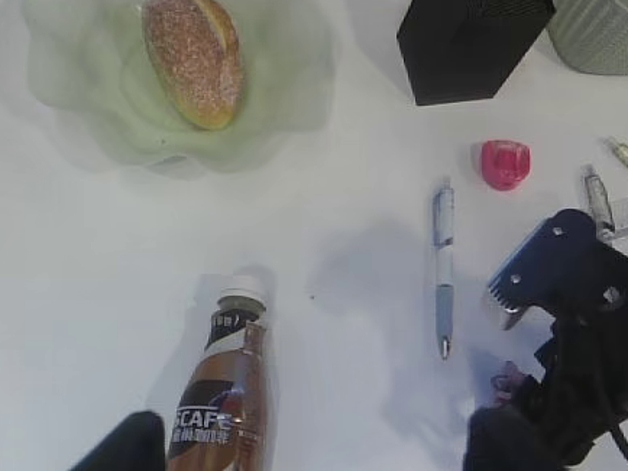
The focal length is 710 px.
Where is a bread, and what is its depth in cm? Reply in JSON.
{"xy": [191, 36], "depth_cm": 50.0}
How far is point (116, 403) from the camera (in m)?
0.47
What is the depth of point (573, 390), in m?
0.40
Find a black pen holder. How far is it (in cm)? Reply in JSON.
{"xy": [481, 7], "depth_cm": 49.9}
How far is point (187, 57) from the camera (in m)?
0.50
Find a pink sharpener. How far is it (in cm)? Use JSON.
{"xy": [507, 158], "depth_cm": 57.2}
